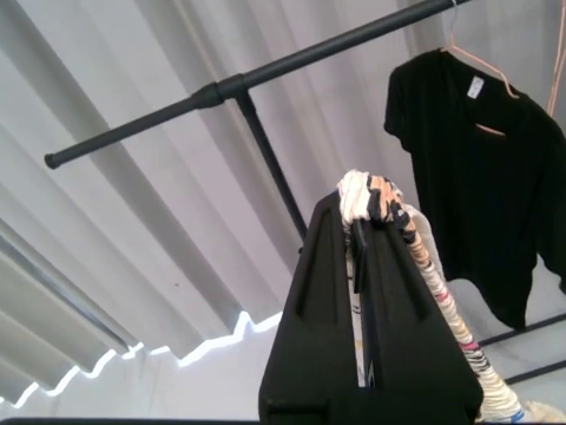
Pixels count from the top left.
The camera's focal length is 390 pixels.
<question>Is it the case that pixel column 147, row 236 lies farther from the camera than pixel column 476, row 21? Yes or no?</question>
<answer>yes</answer>
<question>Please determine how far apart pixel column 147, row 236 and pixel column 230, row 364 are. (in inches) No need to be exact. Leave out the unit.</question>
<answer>25</answer>
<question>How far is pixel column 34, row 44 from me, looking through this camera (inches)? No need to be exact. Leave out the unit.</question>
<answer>38</answer>
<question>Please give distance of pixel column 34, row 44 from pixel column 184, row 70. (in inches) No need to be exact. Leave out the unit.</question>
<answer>14</answer>
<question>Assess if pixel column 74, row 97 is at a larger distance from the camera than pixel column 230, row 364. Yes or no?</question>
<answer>no</answer>
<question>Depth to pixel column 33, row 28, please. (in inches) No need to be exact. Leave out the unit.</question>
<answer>37</answer>
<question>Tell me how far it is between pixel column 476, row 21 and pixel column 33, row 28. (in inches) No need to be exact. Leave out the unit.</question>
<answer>44</answer>
